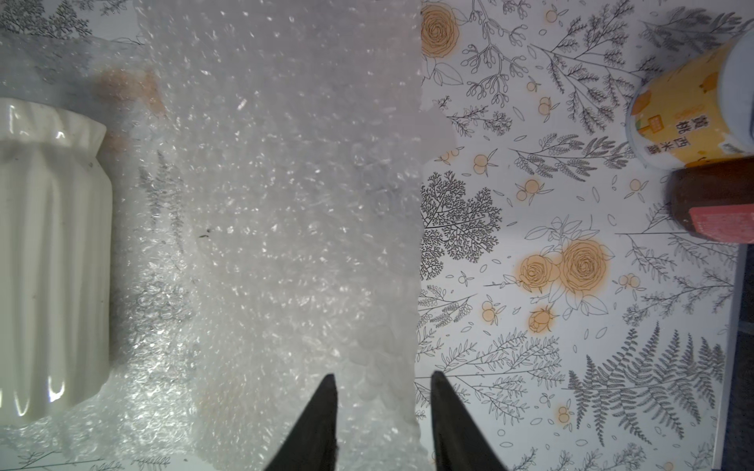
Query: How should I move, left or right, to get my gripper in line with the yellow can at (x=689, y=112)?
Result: Right.
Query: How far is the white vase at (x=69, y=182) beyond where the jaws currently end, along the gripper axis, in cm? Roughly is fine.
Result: 13 cm.
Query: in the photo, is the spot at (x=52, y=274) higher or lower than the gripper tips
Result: Higher.
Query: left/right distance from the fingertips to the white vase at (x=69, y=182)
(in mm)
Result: Left 237 mm.
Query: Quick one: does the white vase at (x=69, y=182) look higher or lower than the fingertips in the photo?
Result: Higher.
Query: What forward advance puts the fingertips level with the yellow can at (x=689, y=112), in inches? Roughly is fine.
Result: 5 in.
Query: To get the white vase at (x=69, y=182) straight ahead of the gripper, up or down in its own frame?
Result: Up.
